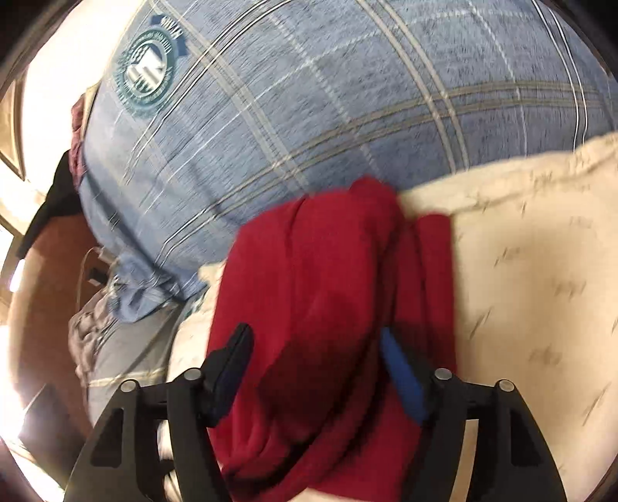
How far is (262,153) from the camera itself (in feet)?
0.712

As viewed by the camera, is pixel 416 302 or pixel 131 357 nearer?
pixel 416 302

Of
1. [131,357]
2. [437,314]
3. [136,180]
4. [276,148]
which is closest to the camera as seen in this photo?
[437,314]

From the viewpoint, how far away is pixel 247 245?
0.210 metres

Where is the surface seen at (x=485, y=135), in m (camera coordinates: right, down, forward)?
(0.147, -0.109, 0.140)

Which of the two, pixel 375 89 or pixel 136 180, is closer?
pixel 375 89

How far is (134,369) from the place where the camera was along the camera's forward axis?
1.229ft

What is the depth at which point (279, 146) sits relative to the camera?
0.209m

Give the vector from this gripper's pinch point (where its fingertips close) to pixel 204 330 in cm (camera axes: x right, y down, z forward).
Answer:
(-16.5, 6.3, 19.2)

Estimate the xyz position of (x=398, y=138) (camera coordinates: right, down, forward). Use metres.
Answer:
(0.072, -0.107, 0.172)

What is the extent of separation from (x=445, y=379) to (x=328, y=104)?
20.6 centimetres

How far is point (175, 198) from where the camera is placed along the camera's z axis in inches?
11.53

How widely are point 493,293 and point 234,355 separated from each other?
0.153m

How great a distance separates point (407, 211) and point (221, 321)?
192 mm

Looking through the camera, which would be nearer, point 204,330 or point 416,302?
point 416,302

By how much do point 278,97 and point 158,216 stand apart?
28.6cm

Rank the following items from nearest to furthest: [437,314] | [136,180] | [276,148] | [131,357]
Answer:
[437,314] < [276,148] < [136,180] < [131,357]

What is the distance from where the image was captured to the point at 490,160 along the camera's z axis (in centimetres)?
15.5

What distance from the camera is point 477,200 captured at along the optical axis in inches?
6.15

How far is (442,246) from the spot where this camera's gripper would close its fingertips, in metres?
0.106

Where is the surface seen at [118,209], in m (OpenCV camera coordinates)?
(-0.421, -0.118, 0.374)

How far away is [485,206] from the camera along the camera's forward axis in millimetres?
149

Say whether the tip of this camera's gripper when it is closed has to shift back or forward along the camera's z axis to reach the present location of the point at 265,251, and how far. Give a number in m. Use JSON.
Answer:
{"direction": "forward", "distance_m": 0.065}

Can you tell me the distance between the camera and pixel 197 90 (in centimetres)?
18.3

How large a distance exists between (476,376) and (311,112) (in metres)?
0.233

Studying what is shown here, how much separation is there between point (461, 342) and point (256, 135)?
9.70 inches

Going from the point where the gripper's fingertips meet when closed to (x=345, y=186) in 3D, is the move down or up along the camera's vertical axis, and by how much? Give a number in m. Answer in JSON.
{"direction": "up", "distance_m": 0.112}
